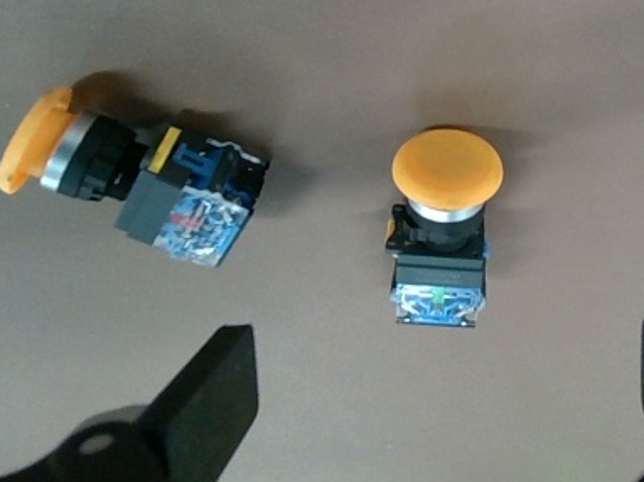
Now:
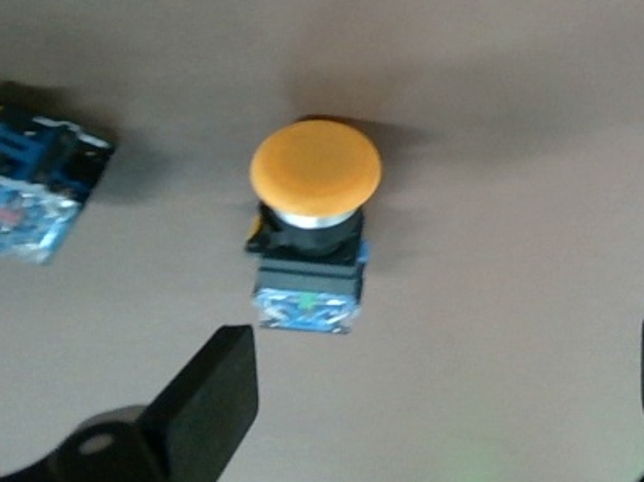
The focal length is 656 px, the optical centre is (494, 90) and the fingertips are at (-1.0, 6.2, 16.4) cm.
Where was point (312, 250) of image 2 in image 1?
[444, 245]
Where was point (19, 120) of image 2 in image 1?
[196, 141]
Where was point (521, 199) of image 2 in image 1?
[626, 194]
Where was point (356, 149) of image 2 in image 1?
[480, 151]
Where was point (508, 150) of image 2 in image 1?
[612, 147]
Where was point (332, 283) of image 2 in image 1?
[462, 277]
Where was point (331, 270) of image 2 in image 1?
[461, 263]
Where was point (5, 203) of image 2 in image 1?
[192, 210]
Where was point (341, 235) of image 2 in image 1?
[469, 230]
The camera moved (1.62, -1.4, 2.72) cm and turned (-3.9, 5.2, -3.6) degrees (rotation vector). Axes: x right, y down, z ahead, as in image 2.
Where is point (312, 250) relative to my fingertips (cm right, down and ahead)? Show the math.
In image 1: (444, 245)
Lens distortion: small
Corrected for the turn = (444, 245) rotated by (3.9, -5.2, 3.6) degrees = (376, 195)
Disparity in x = 376 - 312 = 64 px
Pixels from centre = 376 - 494 = -118 px
Depth = (focal length * move right - pixels from centre * move ahead) / disparity = (656 * 1.62 - (-118) * 2.72) / 64 = (1062.72 - (-320.96)) / 64 = 1383.68 / 64 = 21.6 cm
Right of the camera = (x - centre x) * depth / focal length = (312 - 494) * 21.6 / 656 = -6.0 cm
Down from the camera = (y - centre y) * depth / focal length = (250 - 90) * 21.6 / 656 = 5.3 cm
From the fingertips = (right, down, depth) - fingertips = (-6.0, 5.3, 21.6) - (-1.0, 6.2, 16.4) = (-5.0, -0.9, 5.2) cm
Between the fingers? no
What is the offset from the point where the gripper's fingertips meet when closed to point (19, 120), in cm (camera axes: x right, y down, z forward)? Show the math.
In image 1: (196, 141)
Lens distortion: small
Corrected for the turn = (196, 141) rotated by (3.9, -5.2, 3.6) degrees = (120, 76)
Disparity in x = 120 - 19 = 101 px
Pixels from centre = 120 - 494 = -374 px
Depth = (focal length * move right - pixels from centre * move ahead) / disparity = (656 * 1.62 - (-374) * 2.72) / 101 = (1062.72 - (-1017.28)) / 101 = 2080 / 101 = 20.6 cm
Right of the camera ≈ -15.1 cm
Down from the camera ≈ 1.0 cm
From the fingertips = (right, down, depth) - fingertips = (-15.1, 1.0, 20.6) - (-1.0, 6.2, 16.4) = (-14.1, -5.2, 4.2) cm
Between the fingers? no
